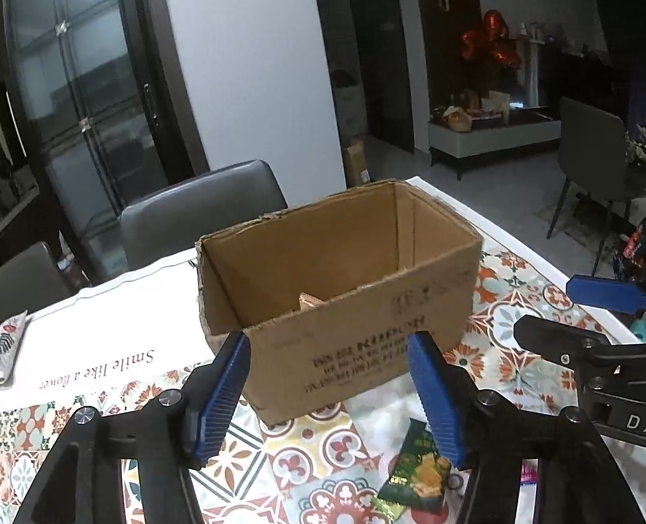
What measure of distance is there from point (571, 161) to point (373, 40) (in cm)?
236.1

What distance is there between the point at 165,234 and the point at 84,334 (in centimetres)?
27.3

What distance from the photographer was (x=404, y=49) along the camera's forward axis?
2.19 m

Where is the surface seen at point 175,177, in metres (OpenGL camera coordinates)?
(-0.673, 0.383, -1.285)

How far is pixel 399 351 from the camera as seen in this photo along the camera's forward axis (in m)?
0.28

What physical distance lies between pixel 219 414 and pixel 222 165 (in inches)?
52.44

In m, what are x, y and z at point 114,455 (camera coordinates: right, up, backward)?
(-0.061, -0.056, -0.063)

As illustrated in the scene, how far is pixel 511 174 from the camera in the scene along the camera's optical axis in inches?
86.53

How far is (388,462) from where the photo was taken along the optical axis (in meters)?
0.24

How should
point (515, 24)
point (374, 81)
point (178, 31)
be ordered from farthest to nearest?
1. point (374, 81)
2. point (515, 24)
3. point (178, 31)

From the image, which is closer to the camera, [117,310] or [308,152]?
[117,310]

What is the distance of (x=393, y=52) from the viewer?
7.722 feet

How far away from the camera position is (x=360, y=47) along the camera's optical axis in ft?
9.30

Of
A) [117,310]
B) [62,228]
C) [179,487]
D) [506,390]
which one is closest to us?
[179,487]

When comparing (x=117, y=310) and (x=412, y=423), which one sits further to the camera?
(x=117, y=310)

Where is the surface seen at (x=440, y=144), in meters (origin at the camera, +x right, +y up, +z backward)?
(0.929, 0.928, -2.251)

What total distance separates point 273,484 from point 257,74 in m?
1.31

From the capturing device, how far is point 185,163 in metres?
1.27

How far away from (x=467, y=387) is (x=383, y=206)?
298 millimetres

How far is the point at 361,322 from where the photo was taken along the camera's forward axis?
0.23 metres

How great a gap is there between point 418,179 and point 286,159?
2.692 feet

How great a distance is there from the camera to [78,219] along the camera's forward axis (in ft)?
4.00

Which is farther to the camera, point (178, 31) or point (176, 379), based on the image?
point (178, 31)
